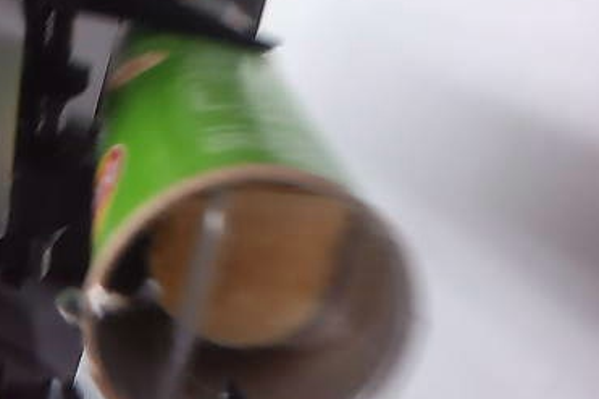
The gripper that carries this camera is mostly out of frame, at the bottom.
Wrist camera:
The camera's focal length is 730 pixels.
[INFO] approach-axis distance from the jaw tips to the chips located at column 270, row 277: 5.9 cm.
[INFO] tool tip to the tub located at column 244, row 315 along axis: 5.7 cm.
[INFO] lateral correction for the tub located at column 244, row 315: Right.
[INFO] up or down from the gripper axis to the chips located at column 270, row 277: Down.
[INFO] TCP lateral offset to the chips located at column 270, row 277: Right: 2.3 cm.
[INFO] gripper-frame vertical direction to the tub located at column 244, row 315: Down.
